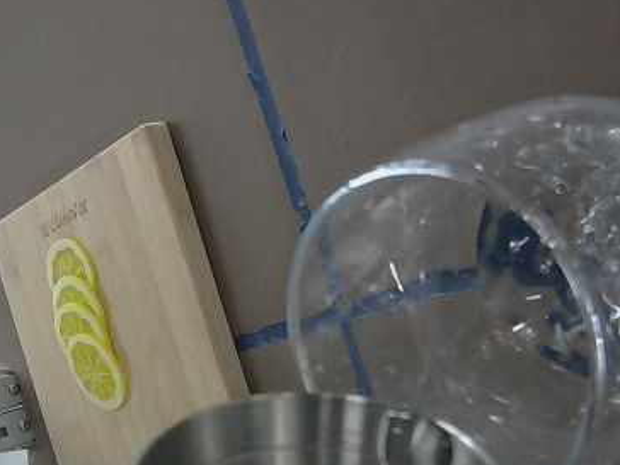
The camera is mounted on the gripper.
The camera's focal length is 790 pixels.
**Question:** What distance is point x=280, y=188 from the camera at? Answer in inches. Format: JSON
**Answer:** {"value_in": 16.9}

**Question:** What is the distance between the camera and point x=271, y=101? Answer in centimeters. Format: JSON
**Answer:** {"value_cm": 42.4}

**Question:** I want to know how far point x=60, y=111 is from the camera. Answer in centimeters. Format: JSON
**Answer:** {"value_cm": 55.6}

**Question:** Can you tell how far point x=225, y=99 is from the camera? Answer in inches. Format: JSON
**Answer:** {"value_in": 17.5}

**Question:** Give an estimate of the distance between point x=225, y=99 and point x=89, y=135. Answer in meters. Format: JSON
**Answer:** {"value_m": 0.139}

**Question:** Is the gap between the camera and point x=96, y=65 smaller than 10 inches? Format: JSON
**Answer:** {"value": false}

